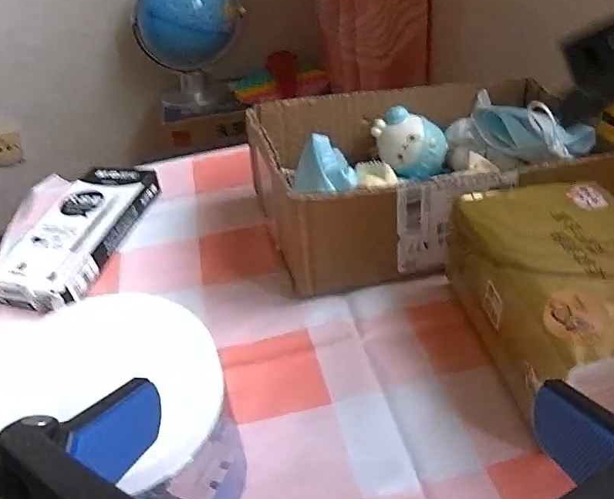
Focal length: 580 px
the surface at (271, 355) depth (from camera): 30.4 cm
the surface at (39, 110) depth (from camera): 119.9 cm
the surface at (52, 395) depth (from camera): 19.8 cm
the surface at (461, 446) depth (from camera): 24.4 cm
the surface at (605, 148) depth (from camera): 34.7 cm
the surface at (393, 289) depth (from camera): 33.8 cm
